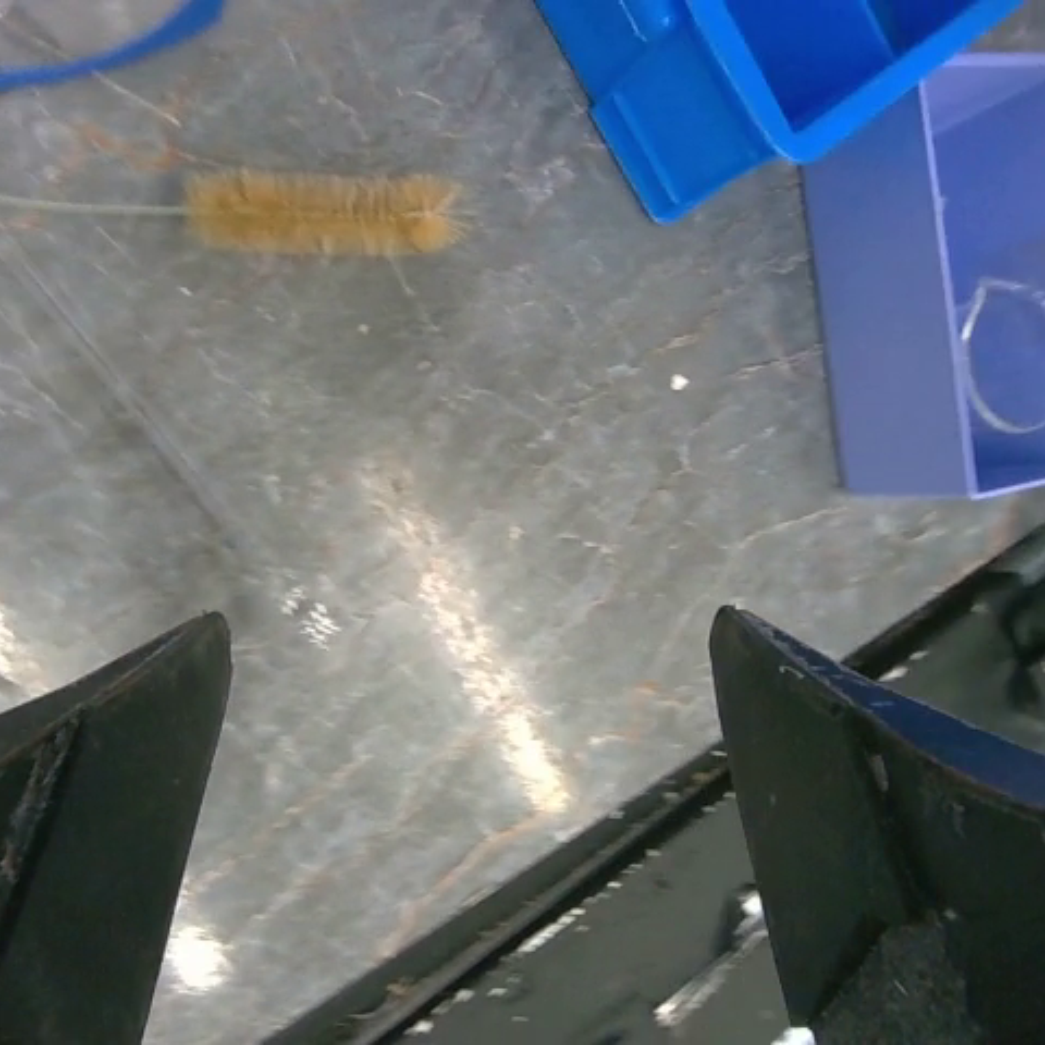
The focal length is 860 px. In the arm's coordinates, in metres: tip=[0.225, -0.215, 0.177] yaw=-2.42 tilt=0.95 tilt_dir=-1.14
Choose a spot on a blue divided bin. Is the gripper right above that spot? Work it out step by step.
Blue divided bin: at (706, 88)
Spot straight below the gripper: (304, 585)
Error right in the image ≈ 0.125 m
Error up in the image ≈ 0.168 m
Image right, in the arm's axes = (cos(yaw), sin(yaw)) = (cos(-2.42), sin(-2.42)) = (-0.751, -0.661)
Image up, in the arm's axes = (-sin(yaw), cos(yaw)) = (0.661, -0.751)
Move = error right · image right + error up · image up = 0.125 · (-0.751, -0.661) + 0.168 · (0.661, -0.751) = (0.017, -0.209) m
Target = tip + move = (0.225, -0.215) + (0.017, -0.209) = (0.242, -0.424) m
Length of the move = √(0.017² + (-0.209)²) = 0.210 m
Lined up (within 0.02 m)? 0.210 ≥ 0.02, so no
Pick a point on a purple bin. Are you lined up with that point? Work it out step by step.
Purple bin: at (996, 244)
Spot straight below the gripper: (304, 585)
Error right in the image ≈ 0.296 m
Error up in the image ≈ 0.143 m
Image right, in the arm's axes = (cos(yaw), sin(yaw)) = (cos(-2.42), sin(-2.42)) = (-0.751, -0.661)
Image up, in the arm's axes = (-sin(yaw), cos(yaw)) = (0.661, -0.751)
Move = error right · image right + error up · image up = 0.296 · (-0.751, -0.661) + 0.143 · (0.661, -0.751) = (-0.128, -0.303) m
Target = tip + move = (0.225, -0.215) + (-0.128, -0.303) = (0.097, -0.518) m
Length of the move = √((-0.128)² + (-0.303)²) = 0.329 m
Lined up (within 0.02 m)? 0.329 ≥ 0.02, so no
